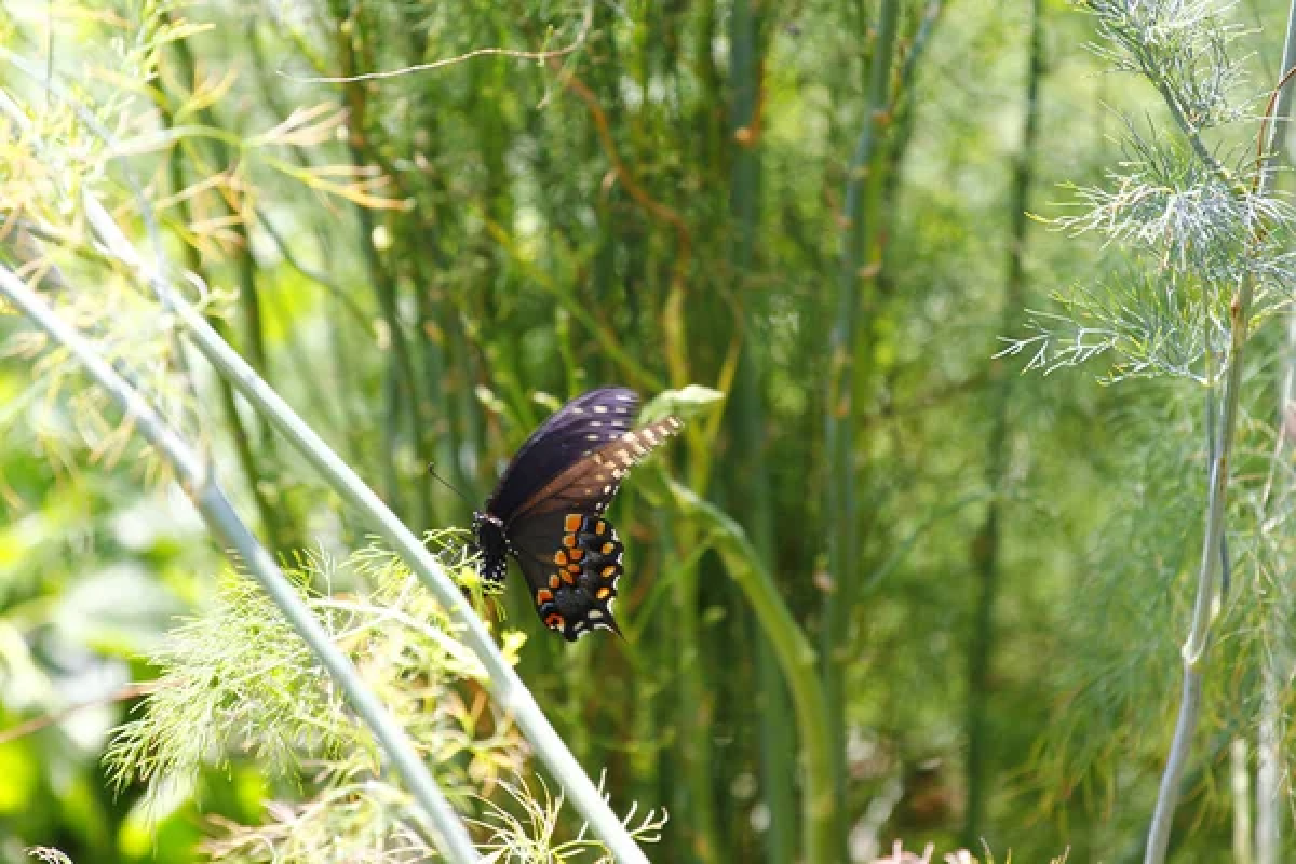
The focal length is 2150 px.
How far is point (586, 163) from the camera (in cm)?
77.2
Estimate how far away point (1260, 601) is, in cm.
65.8
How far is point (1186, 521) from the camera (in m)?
0.715
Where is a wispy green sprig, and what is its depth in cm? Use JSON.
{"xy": [301, 705], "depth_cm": 51.9}
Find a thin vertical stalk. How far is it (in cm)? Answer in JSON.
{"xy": [396, 536], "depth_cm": 47.2}
